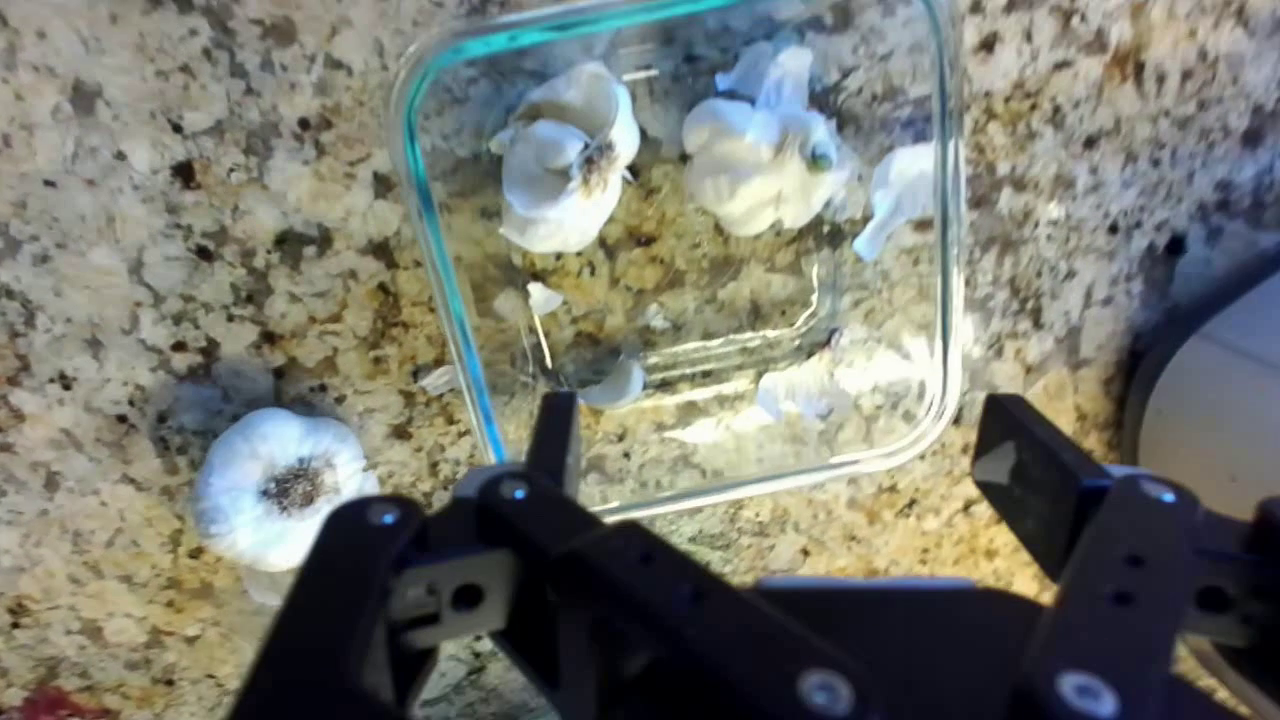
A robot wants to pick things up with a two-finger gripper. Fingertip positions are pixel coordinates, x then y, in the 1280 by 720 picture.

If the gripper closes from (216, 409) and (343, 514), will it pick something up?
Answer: Yes

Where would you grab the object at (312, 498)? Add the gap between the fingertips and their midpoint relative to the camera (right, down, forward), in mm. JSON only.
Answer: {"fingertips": [[194, 419], [374, 512]], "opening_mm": 74, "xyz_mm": [-138, 41, 284]}

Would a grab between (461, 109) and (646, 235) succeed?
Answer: Yes

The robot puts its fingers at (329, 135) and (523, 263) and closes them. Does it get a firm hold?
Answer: No

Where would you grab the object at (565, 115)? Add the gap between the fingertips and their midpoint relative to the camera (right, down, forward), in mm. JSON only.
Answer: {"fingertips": [[485, 99], [639, 214]], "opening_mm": 65, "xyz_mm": [-27, -70, 254]}

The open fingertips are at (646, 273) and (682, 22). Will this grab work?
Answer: No

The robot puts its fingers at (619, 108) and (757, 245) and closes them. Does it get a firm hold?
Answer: No

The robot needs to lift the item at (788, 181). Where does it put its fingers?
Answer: [[701, 245], [801, 72]]

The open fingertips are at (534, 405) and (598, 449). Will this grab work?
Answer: No

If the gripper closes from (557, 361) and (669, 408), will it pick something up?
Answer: Yes

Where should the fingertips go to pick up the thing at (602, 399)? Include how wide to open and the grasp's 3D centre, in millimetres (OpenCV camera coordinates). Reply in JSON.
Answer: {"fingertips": [[587, 353], [646, 405]], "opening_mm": 34, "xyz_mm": [-11, 7, 300]}

